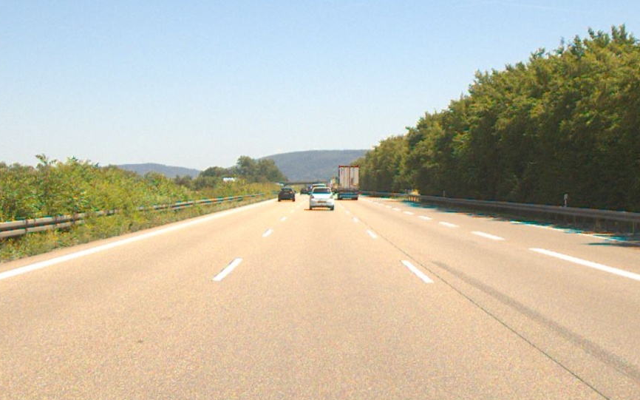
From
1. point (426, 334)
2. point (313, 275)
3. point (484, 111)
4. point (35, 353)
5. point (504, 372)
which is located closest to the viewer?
point (504, 372)

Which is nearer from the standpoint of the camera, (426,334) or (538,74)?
(426,334)

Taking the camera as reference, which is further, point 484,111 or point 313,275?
point 484,111

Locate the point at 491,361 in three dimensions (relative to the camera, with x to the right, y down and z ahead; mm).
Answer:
(1508, 1355, 10495)

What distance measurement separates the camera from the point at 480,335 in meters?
12.3

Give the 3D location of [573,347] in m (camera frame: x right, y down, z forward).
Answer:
(2.44, 1.35, 11.44)

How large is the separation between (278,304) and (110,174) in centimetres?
3075

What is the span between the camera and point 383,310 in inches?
582

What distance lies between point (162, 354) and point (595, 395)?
13.1ft

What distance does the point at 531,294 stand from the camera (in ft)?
56.1

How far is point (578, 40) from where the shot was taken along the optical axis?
59.8 metres

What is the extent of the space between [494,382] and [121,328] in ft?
16.1

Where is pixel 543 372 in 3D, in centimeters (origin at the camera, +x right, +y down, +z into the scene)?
(184, 135, 982)

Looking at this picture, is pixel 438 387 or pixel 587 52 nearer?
pixel 438 387

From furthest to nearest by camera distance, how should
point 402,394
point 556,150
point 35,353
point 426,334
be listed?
point 556,150 → point 426,334 → point 35,353 → point 402,394

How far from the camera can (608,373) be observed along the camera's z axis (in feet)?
32.4

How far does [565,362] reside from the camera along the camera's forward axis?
10.4 metres

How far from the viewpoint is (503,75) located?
7906 cm

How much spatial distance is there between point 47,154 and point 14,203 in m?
4.18

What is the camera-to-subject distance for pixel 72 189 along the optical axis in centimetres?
3446

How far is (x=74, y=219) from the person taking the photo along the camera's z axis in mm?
33005

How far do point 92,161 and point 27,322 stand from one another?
1125 inches

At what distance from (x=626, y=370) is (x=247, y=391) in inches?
131
